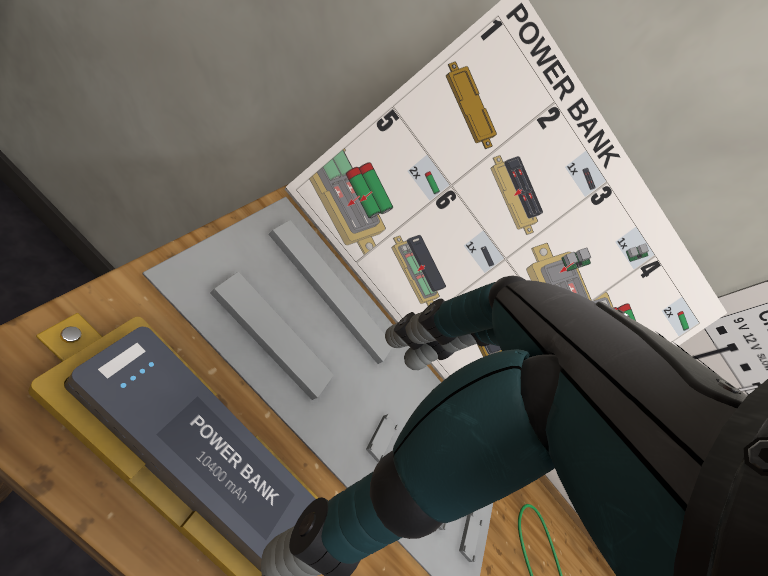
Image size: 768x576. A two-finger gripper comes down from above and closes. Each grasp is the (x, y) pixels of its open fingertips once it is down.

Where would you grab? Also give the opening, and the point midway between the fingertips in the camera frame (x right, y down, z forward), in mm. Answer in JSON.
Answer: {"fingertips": [[253, 357], [290, 320]], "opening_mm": 51, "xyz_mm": [-92, 41, 324]}

